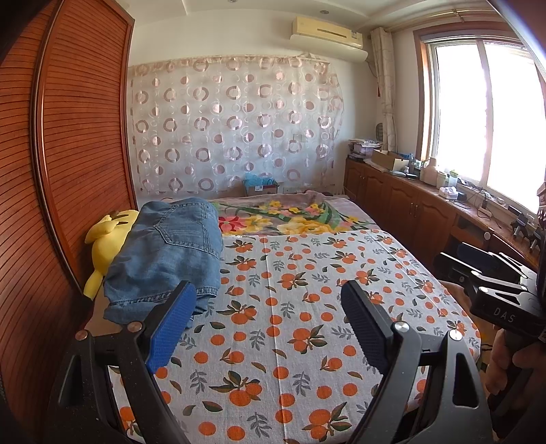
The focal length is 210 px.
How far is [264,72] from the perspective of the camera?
1.634 metres

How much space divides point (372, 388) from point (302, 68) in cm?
235.8

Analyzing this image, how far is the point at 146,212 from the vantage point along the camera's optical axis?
1.254 feet

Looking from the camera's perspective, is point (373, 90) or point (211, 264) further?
point (373, 90)

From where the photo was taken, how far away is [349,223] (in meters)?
1.211

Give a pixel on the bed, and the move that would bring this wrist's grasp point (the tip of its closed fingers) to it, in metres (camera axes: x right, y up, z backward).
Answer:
(307, 307), offset (0.066, -0.097, -0.207)

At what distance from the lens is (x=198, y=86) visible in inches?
62.28

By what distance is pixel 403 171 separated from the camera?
156.0 cm

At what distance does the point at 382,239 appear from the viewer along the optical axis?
1.767ft

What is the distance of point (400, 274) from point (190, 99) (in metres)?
2.089

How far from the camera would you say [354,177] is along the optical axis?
2.080 metres

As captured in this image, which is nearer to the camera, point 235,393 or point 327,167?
point 235,393

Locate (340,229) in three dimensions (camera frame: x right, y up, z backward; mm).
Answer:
(406, 6, -1147)

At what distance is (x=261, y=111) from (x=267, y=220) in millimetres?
1265

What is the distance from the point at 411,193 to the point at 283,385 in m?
1.648

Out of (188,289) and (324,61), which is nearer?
(188,289)

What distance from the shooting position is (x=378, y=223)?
1.770 m

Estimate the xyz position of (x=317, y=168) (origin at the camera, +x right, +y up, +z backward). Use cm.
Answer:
(52.5, 65.9, -215.8)
